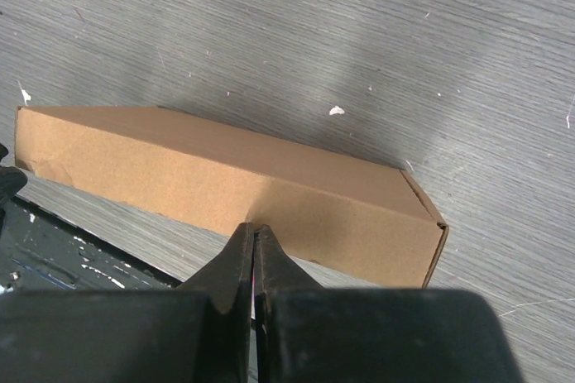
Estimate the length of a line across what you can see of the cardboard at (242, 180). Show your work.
True size ≈ 19.7 cm
Edge pixels: (18, 110), (443, 244)
Size in the image = sqrt((443 - 18)^2 + (244 - 110)^2) = 446 px
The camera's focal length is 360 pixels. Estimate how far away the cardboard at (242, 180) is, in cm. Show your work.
Distance from the camera = focal length * true size / size in the image = 360 * 19.7 / 446 = 15.9 cm
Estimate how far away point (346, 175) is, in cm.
18.5
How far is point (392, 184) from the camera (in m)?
0.192
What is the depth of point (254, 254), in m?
0.111
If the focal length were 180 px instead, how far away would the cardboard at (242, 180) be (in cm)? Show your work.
Distance from the camera = focal length * true size / size in the image = 180 * 19.7 / 446 = 8.0 cm
